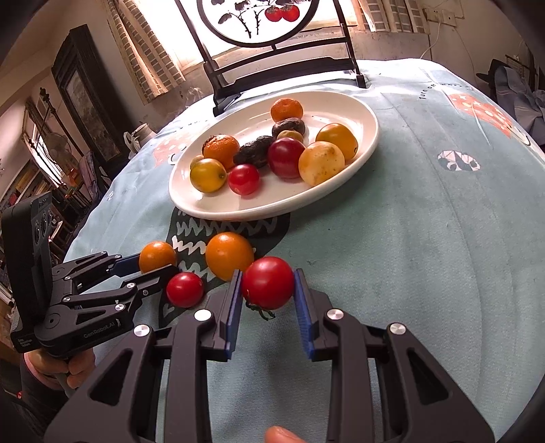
Prompt: The orange fruit @ (157,256) is fixed in place; which horizontal direction should the white oval plate @ (341,99) be shifted to reach it?
Response: left

Prompt: If someone slid the light blue printed cloth @ (426,256) over to the white oval plate @ (341,99), would it travel up or down in the frame?
Response: up

Prompt: Which way does the red tomato @ (268,283) have to go in the picture to reach the white oval plate @ (341,99)? Up or down?
Response: up

